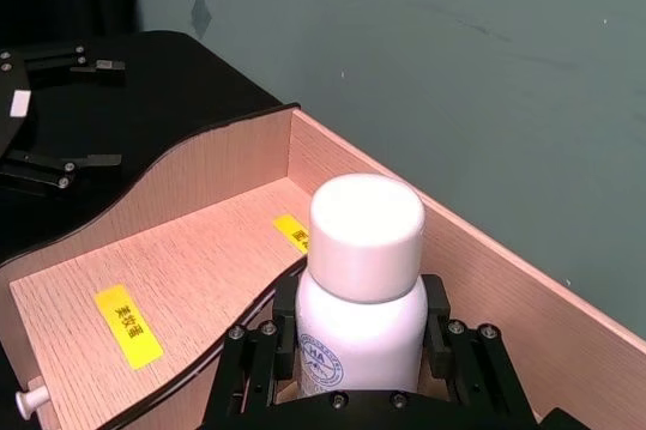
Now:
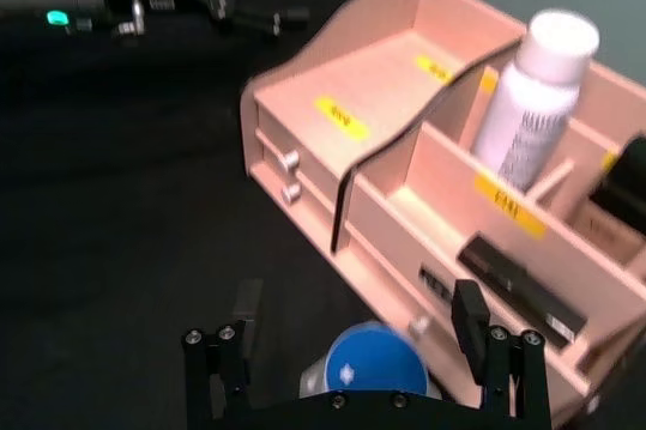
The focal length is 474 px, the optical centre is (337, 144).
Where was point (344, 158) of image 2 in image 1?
[101, 408]
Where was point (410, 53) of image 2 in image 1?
[273, 211]
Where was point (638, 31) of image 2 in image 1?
[573, 179]
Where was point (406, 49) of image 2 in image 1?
[269, 205]
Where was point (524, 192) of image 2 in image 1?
out of view
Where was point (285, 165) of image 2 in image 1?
[27, 407]
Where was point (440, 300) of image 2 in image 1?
out of view
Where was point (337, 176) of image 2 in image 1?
out of view
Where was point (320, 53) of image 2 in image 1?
[132, 216]
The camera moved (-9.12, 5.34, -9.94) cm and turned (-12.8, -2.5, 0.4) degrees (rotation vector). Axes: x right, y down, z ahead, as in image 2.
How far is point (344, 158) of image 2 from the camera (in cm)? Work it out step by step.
In image 1: (101, 408)
Lens distortion: small
Corrected for the turn = (101, 408) rotated by (12.8, 2.5, -0.4) degrees = (147, 281)
Disparity in x = 147 − 344 = -197 px
Pixels from centre = 147 − 337 = -190 px
Depth = (focal length × move right − pixels from centre × move ahead) / disparity = (474 × (-9.12) − (-190) × (-9.94)) / (-197) = (-4322.88 − 1888.6) / (-197) = -6211.48 / (-197) = 31.5 cm
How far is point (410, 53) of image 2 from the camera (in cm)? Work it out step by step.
In image 1: (273, 211)
Lens distortion: small
Corrected for the turn = (273, 211) rotated by (12.8, 2.5, -0.4) degrees = (294, 105)
Disparity in x = 294 − 410 = -116 px
Pixels from centre = 294 − 337 = -43 px
Depth = (focal length × move right − pixels from centre × move ahead) / disparity = (474 × (-9.12) − (-43) × (-9.94)) / (-116) = (-4322.88 − 427.42) / (-116) = -4750.3 / (-116) = 41.0 cm
